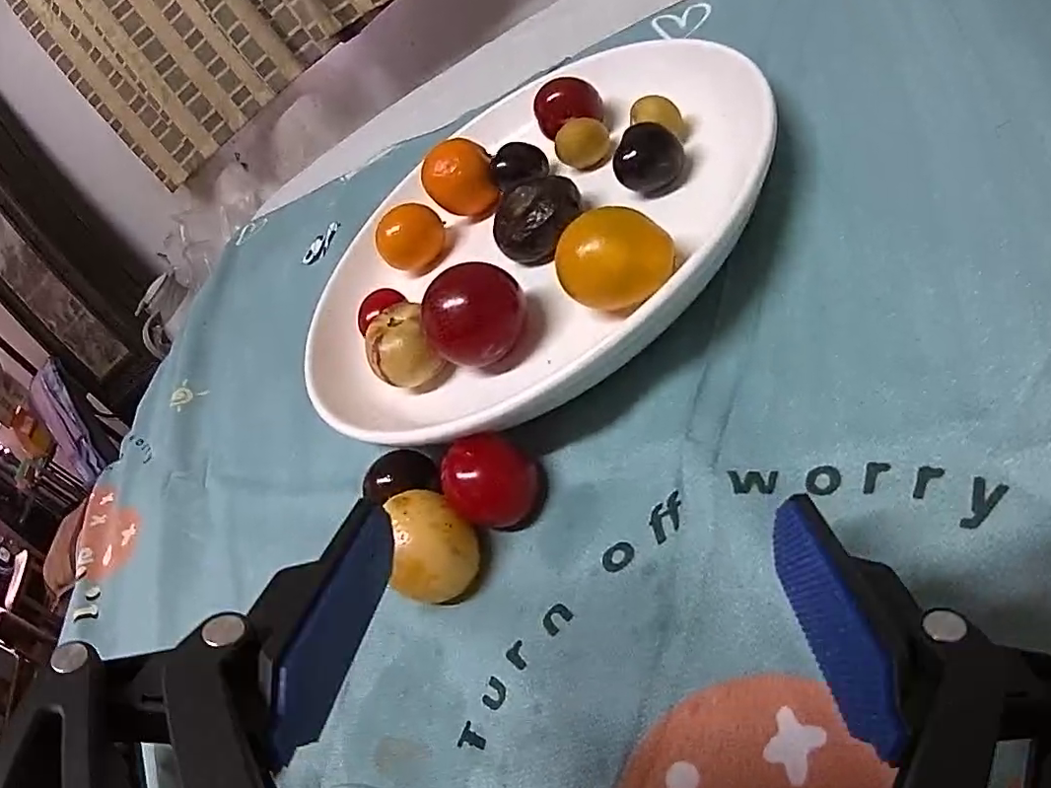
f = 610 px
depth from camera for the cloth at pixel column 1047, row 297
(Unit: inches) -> 5 in
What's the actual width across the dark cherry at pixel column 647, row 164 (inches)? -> 1 in
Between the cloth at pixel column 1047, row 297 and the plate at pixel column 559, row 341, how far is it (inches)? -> 7 in
